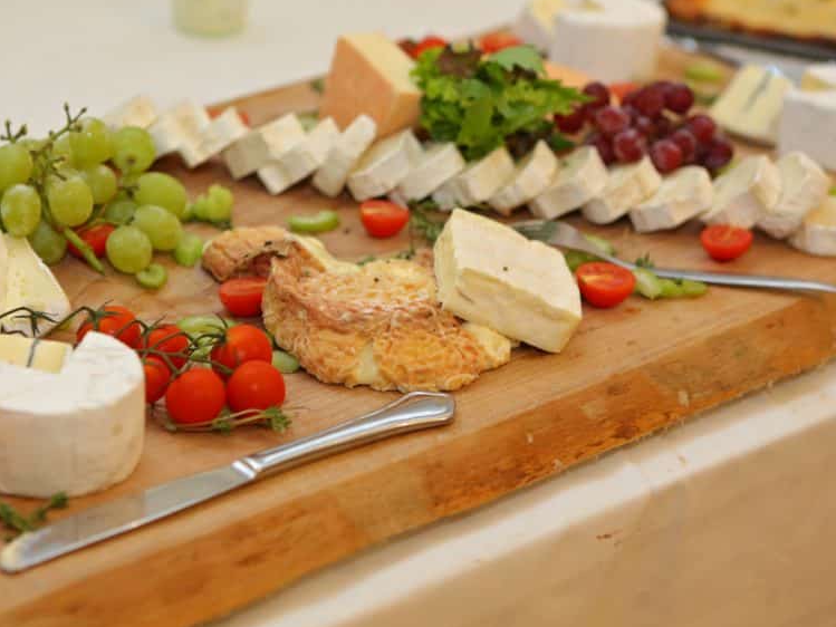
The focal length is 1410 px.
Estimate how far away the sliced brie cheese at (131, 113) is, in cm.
256.6
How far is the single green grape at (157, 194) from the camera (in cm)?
232.8
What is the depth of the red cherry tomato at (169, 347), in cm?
191.3
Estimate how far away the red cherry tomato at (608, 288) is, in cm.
218.9
